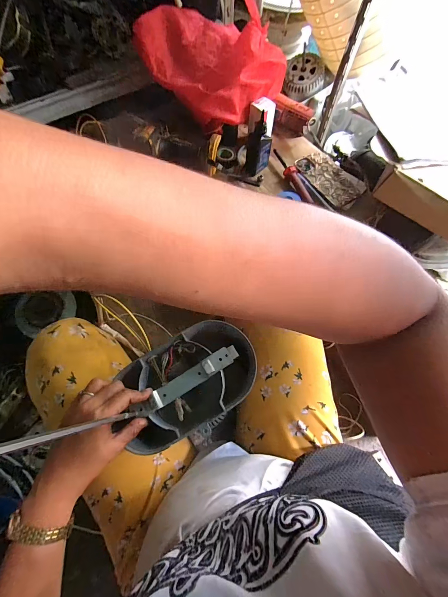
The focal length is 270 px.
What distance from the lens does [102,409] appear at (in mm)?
325

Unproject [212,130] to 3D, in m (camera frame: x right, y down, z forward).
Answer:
(-0.027, -0.411, 0.670)

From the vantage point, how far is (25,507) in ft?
0.94

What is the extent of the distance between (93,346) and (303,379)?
326 mm

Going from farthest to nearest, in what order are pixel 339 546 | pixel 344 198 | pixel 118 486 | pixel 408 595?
pixel 344 198 → pixel 118 486 → pixel 339 546 → pixel 408 595

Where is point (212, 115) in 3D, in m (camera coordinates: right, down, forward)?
(-0.027, -0.417, 0.626)

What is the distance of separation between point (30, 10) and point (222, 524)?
97.3cm

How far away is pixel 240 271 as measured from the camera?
9.4 centimetres

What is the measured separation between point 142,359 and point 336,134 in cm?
81.8

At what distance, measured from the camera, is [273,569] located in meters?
0.20

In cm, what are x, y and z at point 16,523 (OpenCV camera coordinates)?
(-21.0, 22.9, 27.9)

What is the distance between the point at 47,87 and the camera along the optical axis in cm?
63.2

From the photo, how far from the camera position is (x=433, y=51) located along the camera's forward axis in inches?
26.69

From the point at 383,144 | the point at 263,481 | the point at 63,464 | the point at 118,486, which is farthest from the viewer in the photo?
the point at 383,144

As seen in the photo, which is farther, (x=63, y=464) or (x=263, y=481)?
(x=263, y=481)

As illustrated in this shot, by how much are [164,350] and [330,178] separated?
1.794 feet

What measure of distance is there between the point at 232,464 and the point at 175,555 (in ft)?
0.47

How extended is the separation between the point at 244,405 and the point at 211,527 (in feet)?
0.66

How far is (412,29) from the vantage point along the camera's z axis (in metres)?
0.68

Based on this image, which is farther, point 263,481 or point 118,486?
point 118,486

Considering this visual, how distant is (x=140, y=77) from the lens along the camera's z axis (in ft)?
2.32

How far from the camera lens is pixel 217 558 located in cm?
23.6
